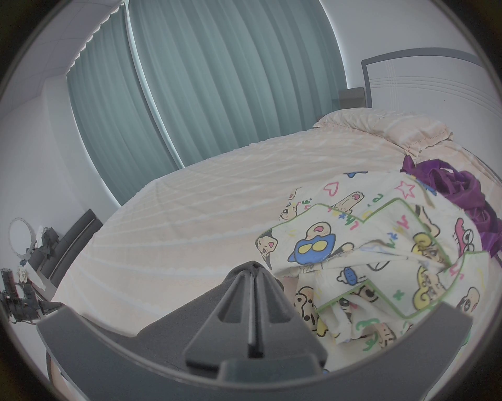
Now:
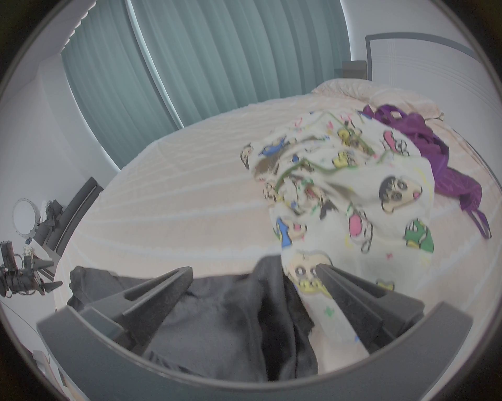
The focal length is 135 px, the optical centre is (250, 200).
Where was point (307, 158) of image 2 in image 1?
[372, 283]
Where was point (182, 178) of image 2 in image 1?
[177, 251]
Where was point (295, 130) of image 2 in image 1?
[345, 219]
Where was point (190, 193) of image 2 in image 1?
[189, 281]
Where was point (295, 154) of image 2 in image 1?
[350, 268]
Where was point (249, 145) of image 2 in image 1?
[270, 233]
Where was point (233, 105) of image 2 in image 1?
[234, 144]
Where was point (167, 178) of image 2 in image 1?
[160, 245]
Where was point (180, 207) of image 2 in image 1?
[177, 303]
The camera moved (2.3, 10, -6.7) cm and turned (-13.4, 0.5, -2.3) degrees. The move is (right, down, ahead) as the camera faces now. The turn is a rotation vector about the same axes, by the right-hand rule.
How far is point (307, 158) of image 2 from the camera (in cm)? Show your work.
Match in image 1: (372, 283)
Lens distortion: too large to triangulate
Depth: about 15.4 cm
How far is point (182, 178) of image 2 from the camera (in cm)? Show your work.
Match in image 1: (177, 251)
Lens distortion: too large to triangulate
Depth: about 34.6 cm
